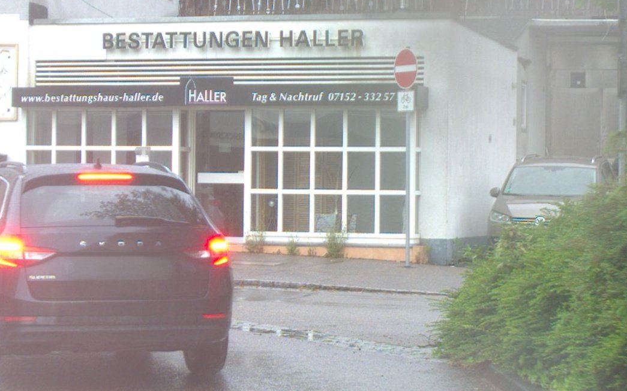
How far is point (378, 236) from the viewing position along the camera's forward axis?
104 ft

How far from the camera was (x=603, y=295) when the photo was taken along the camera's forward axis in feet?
37.2

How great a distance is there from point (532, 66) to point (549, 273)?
25829 millimetres

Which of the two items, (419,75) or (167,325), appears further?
(419,75)

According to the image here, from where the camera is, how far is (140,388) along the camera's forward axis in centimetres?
1297

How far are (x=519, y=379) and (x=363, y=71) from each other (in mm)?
19601

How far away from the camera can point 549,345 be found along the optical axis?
12.8 metres

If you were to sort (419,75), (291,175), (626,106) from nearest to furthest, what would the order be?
(419,75)
(291,175)
(626,106)

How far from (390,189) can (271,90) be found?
2.40 meters

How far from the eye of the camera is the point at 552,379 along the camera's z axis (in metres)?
12.4

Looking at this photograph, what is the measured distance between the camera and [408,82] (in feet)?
106

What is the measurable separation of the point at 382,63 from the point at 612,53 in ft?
35.3

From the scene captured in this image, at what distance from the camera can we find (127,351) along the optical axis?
1294cm

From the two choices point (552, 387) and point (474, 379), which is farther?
point (474, 379)

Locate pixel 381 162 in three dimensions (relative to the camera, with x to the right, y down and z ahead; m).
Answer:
(1.07, -0.52, 32.58)

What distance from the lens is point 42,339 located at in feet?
42.1

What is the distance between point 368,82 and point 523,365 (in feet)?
63.0

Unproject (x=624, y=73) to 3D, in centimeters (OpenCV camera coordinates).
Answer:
(635, -247, 4214)

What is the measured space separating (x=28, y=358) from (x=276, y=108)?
1933 cm

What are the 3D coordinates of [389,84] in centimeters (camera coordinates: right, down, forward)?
(120, -176, 3276)

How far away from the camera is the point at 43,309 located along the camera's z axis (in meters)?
12.8

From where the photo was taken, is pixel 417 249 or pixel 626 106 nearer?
pixel 417 249

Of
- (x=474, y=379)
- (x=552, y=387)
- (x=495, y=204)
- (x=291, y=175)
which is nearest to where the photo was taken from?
(x=552, y=387)
